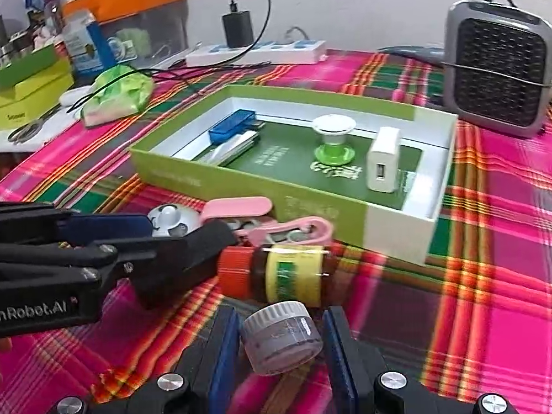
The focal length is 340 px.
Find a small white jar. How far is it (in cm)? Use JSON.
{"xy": [281, 336], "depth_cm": 11.1}
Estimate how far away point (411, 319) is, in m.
0.16
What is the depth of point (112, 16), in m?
0.57
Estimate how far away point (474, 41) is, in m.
0.24
